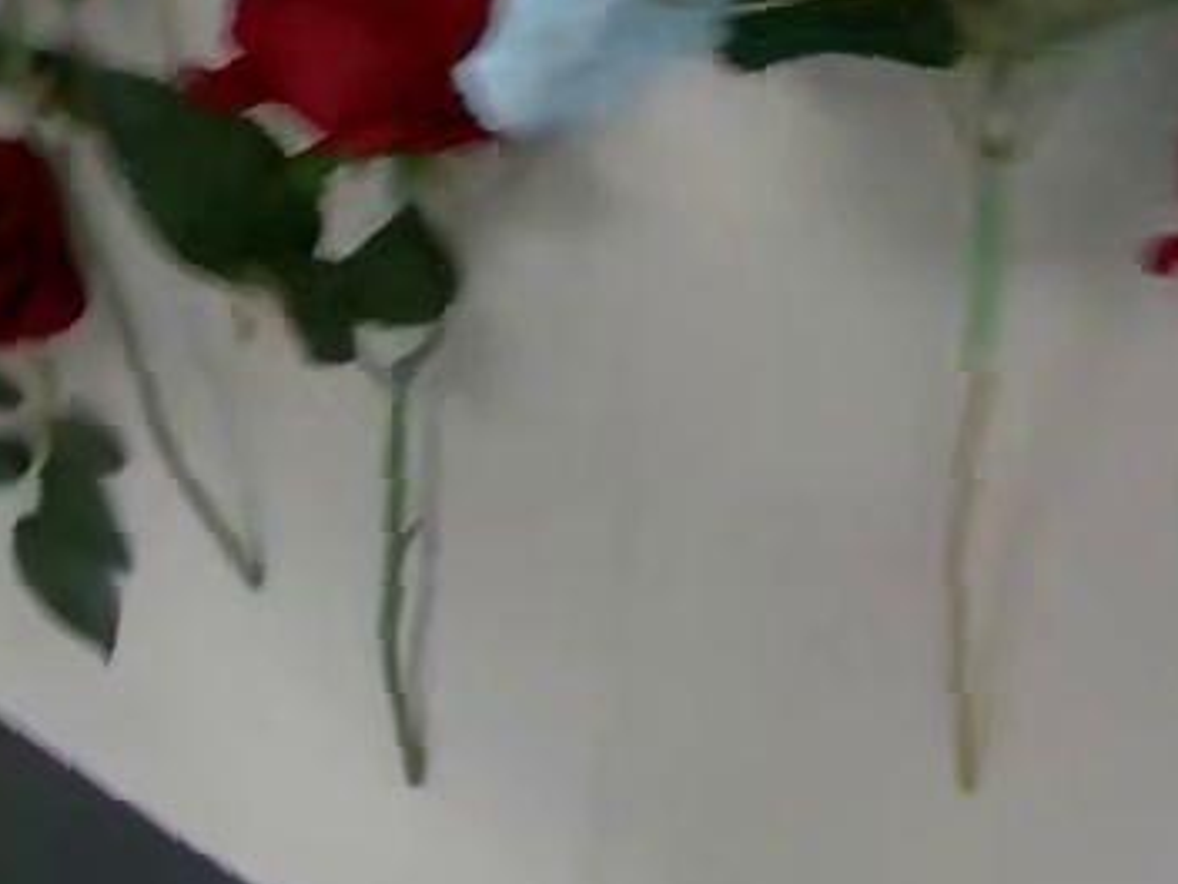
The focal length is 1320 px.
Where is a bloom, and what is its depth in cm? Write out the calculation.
Pixel: (15, 252)
Edge pixels: (25, 145), (25, 339)
Size in pixels = 339 - 145 = 194 px
Physical size: about 7.0 cm
Depth = focal length * physical size / size in pixels = 1320 * 7.0 / 194 = 47.6 cm
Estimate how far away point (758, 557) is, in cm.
36.4
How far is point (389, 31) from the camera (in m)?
0.307
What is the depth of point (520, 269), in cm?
37.7
